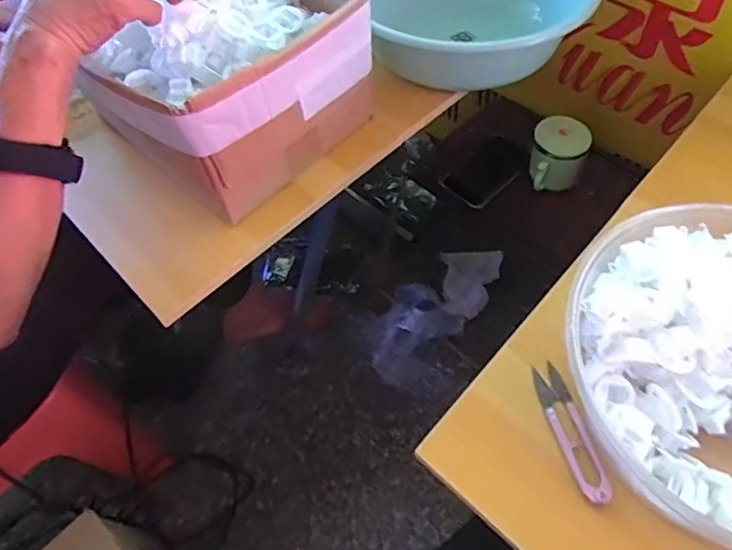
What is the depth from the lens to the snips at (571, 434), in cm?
40.8
